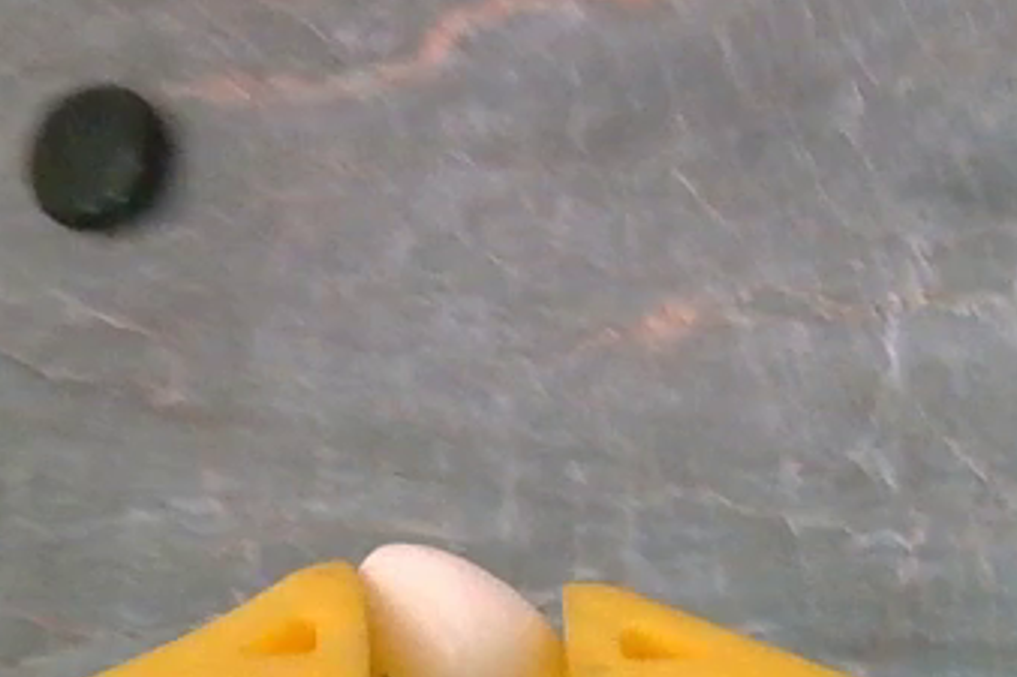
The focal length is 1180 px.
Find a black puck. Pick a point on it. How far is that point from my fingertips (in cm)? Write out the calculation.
Where the fingertips would meet: pixel (483, 640), depth ~ 9.3 cm
Black puck: pixel (100, 148), depth ~ 37.9 cm
Forward = object depth - fingertip depth = 37.9 - 9.3 = 28.6 cm
Right of the fingertips ~ -12.2 cm
Down from the fingertips ~ -5.1 cm
Distance = sqrt(forward**2 + right**2 + down**2) = sqrt(28.6**2 + (-12.2)**2 + (-5.1)**2) = 31.5 cm
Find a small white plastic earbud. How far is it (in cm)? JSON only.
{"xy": [470, 672], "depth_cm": 8.5}
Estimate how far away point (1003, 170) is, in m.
0.313
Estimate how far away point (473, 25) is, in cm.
36.8
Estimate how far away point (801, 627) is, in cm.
30.5
